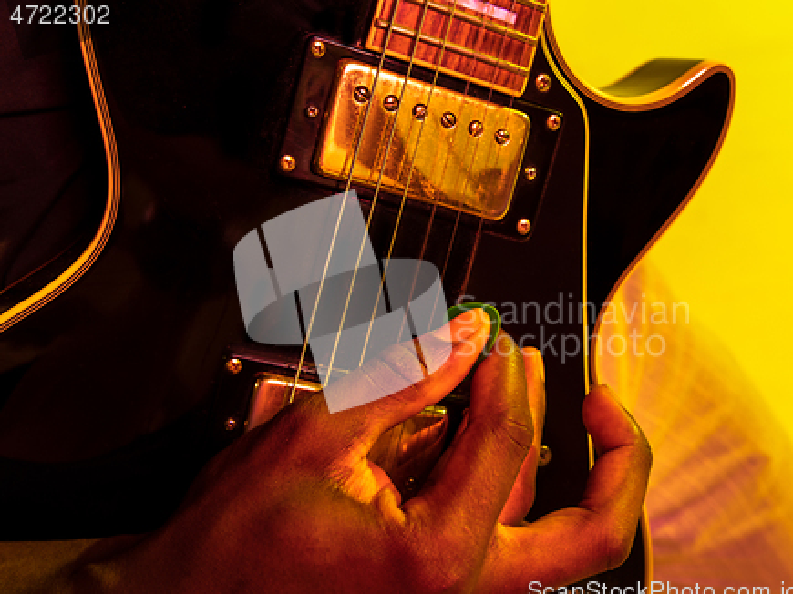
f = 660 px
Measure longest side of the gold humbucker pickup located at (422, 141). Measure in meters. Digits only.
Answer: 0.069
